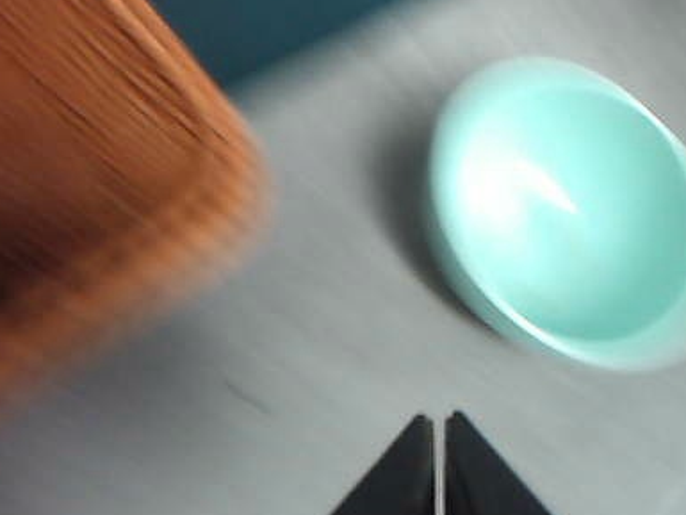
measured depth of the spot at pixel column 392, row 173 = 36 cm
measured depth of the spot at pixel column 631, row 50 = 42 cm
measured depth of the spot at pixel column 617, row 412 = 35 cm
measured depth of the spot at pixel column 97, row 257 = 30 cm
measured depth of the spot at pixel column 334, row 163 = 35 cm
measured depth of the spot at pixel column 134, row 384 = 30 cm
